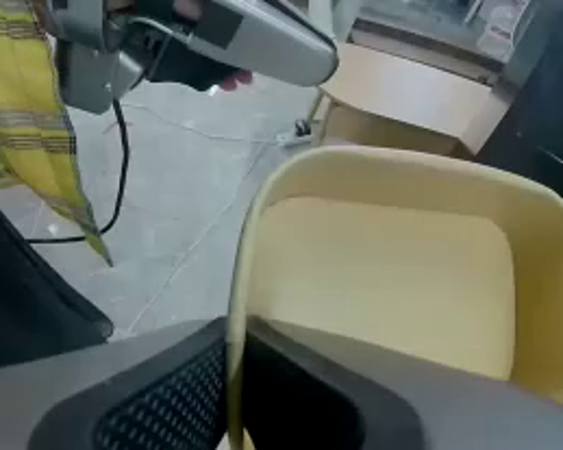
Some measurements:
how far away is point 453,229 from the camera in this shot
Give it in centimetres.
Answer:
Its depth is about 16.2 centimetres.
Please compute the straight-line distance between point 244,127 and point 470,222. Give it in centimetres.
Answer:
Just about 126.0 centimetres.
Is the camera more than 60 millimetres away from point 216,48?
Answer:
Yes
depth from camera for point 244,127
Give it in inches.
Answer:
The depth is 52.3 inches.
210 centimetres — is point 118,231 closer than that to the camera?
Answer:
Yes
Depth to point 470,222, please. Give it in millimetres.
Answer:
That's 164 millimetres.
